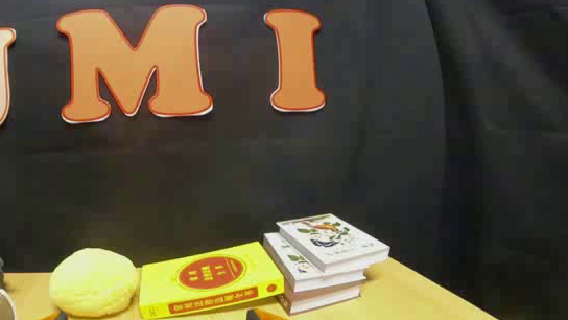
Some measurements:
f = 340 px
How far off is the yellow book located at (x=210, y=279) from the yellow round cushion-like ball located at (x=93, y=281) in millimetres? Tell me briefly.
About 215 mm, straight-line.

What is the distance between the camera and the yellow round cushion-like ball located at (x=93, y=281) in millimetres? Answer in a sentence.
The camera is 471 mm from the yellow round cushion-like ball located at (x=93, y=281).

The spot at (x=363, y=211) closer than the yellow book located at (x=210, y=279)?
No.

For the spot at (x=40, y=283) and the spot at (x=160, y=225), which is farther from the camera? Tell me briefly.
The spot at (x=160, y=225), by depth.

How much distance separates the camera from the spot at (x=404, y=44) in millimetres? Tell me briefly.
Looks like 1009 mm.

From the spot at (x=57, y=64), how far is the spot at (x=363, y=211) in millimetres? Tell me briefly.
953 mm or so.

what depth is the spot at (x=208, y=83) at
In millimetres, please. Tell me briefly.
Somewhere near 798 mm.

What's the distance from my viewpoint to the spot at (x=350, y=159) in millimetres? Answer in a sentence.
The camera is 965 mm from the spot at (x=350, y=159).

